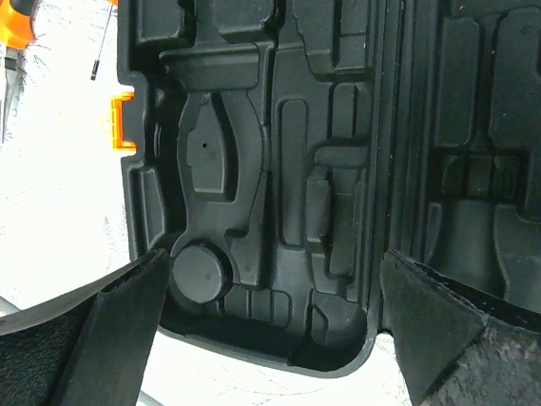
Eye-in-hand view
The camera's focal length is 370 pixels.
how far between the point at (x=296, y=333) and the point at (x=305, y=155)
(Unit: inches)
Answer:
About 3.9 in apart.
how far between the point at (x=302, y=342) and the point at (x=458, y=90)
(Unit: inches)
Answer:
About 5.7 in apart.
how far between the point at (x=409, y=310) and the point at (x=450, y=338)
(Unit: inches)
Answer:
About 1.1 in apart.
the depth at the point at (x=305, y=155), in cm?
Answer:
Estimated at 19.6 cm.
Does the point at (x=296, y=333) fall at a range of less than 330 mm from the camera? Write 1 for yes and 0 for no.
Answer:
1
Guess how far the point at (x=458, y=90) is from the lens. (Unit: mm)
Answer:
The point at (x=458, y=90) sits about 150 mm away.
